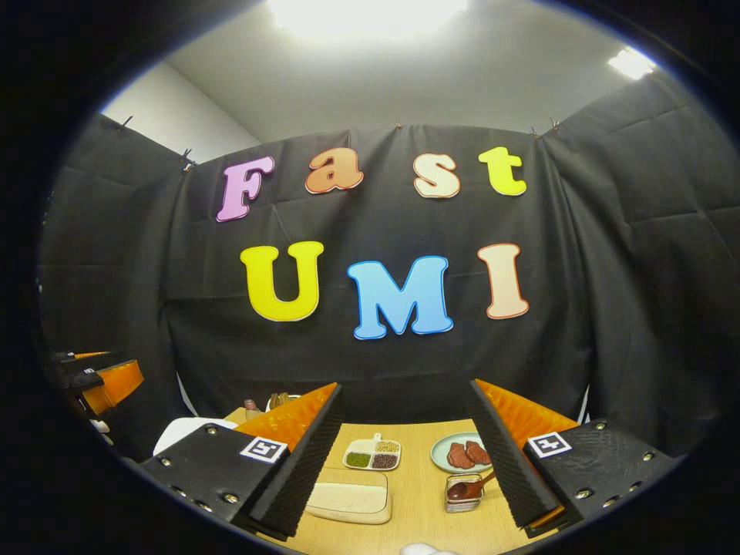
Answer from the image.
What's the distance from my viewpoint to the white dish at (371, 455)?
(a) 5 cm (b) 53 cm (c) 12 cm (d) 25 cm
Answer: b
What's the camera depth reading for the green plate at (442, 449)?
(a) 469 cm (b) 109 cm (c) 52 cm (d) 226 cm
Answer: c
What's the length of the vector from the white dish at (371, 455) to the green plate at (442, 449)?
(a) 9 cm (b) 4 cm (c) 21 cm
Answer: c
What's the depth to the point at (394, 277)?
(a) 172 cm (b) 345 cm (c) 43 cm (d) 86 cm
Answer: d
